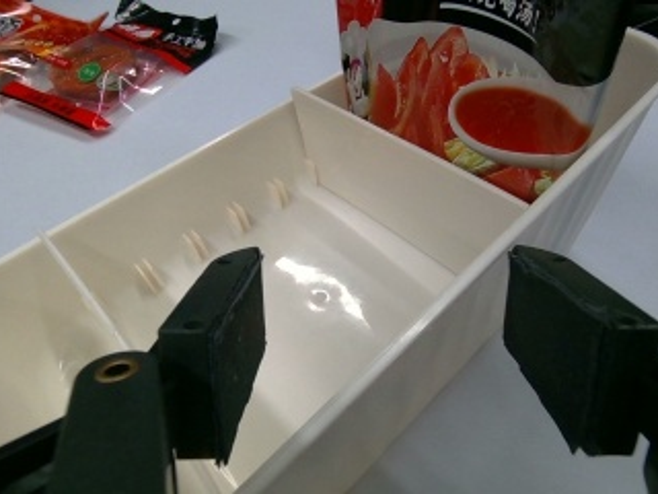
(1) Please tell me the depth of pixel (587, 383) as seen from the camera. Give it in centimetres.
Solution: 6.9 centimetres
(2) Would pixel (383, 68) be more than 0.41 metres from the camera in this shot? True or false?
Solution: False
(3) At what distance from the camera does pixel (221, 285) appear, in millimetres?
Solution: 84 millimetres
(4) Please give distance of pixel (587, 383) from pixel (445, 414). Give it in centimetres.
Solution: 10.2 centimetres
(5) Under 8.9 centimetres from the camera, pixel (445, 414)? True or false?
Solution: False
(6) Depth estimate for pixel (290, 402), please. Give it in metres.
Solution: 0.172 metres
